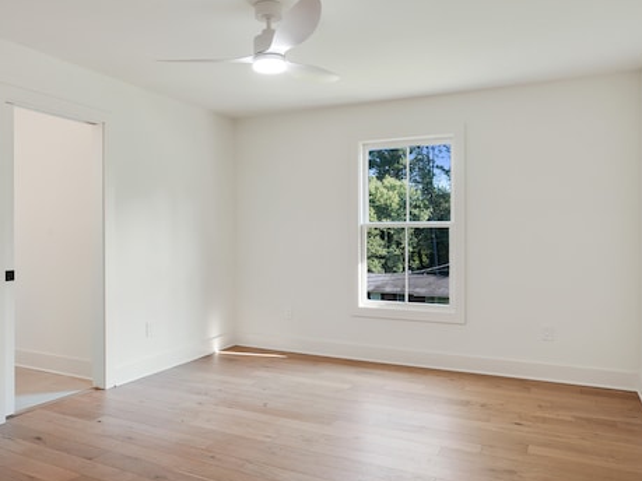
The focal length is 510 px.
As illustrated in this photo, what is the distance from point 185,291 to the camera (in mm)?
4936

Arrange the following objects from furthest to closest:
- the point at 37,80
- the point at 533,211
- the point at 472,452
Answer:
1. the point at 533,211
2. the point at 37,80
3. the point at 472,452

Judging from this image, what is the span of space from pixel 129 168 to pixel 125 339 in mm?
1417

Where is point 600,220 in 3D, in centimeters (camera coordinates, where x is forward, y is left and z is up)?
(403, -221, 16)

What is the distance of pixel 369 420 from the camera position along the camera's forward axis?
11.1ft

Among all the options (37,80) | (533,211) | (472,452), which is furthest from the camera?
(533,211)

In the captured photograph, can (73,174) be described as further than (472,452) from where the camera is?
Yes

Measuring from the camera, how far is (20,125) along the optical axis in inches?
184

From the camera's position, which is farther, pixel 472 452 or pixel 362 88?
pixel 362 88

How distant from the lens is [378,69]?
3.81m

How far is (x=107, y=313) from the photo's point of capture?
4.10 metres

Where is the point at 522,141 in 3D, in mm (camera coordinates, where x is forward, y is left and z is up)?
(4275, -1689, 829)

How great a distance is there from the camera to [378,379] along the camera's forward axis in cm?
430

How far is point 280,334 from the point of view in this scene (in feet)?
17.7

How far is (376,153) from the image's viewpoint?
5.00m

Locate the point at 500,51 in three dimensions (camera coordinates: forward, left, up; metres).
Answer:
(3.43, -1.21, 1.28)

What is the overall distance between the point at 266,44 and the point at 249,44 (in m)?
0.64

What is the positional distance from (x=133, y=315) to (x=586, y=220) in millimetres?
3794

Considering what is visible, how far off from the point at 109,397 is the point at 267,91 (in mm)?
2770

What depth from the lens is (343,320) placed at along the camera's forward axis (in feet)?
16.6

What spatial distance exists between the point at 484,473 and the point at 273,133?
150 inches

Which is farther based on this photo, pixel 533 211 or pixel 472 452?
pixel 533 211

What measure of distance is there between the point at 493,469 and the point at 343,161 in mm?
3124
